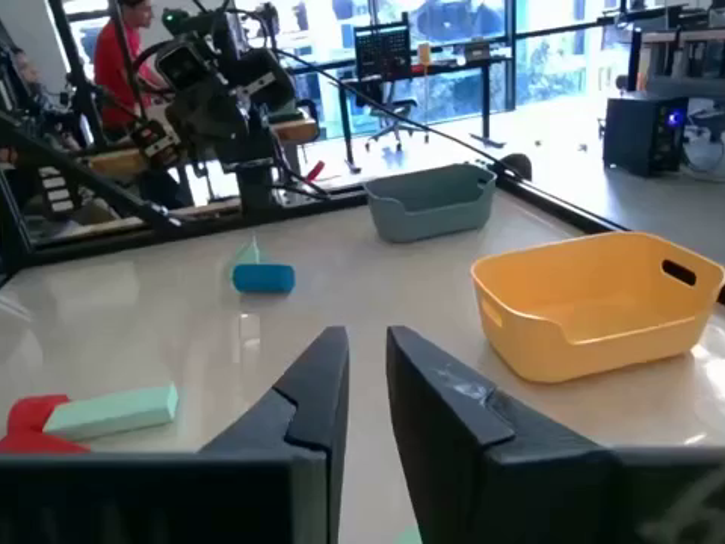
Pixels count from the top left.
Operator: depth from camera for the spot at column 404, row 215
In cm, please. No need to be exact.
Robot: Around 58 cm.
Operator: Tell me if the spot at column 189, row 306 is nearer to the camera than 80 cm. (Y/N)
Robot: Y.
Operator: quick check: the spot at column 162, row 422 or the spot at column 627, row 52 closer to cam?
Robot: The spot at column 162, row 422.
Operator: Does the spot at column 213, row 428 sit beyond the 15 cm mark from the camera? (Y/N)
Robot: Y.
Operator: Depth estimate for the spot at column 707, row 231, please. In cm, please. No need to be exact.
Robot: Around 252 cm.
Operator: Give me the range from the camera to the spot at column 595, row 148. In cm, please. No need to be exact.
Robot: Around 409 cm.
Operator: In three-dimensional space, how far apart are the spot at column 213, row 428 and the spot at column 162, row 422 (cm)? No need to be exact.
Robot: Around 4 cm.
